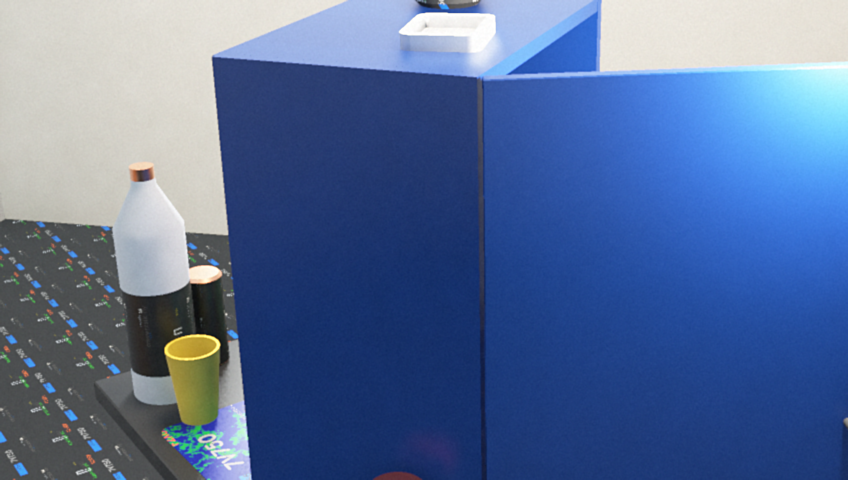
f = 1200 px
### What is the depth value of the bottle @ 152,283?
around 1.489 meters

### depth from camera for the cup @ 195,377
around 1.467 meters

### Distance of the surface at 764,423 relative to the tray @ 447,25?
around 0.467 meters

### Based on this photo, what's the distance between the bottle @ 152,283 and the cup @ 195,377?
around 0.130 meters

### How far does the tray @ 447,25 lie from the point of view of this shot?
around 1.126 meters

